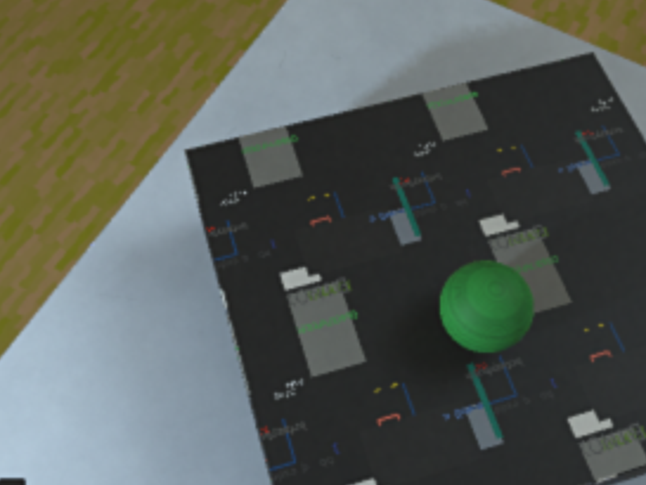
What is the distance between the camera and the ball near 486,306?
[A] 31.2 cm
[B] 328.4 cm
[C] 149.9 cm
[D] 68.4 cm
[A]
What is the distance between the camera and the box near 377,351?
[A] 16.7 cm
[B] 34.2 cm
[B]
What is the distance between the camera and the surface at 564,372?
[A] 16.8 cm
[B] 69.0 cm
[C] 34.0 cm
[C]
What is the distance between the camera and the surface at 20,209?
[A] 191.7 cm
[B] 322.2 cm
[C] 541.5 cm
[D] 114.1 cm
[D]
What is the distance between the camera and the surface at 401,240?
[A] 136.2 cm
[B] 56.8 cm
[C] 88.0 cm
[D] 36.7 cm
[D]
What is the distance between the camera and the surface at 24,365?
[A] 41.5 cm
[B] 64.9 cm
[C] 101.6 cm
[A]
